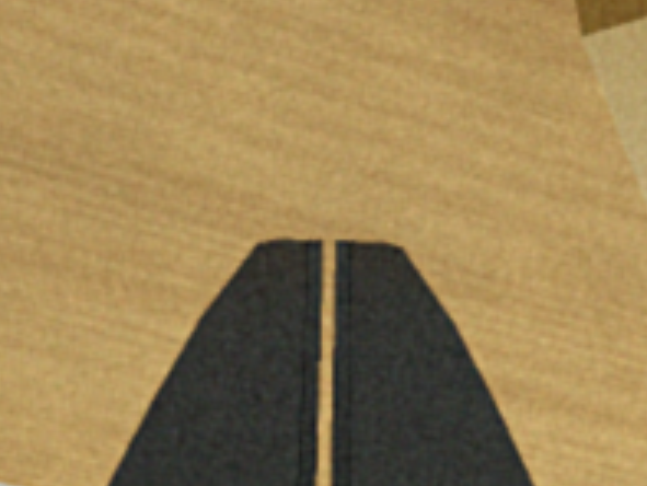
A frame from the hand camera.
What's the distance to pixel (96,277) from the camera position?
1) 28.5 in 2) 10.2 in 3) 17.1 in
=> 2
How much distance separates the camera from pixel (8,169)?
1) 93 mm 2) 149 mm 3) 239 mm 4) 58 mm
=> 3
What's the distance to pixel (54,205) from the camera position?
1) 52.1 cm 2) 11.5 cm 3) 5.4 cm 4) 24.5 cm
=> 4
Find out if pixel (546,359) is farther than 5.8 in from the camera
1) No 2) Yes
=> 2
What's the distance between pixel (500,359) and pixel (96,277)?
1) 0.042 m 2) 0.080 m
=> 2
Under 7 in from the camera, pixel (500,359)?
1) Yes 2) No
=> 2
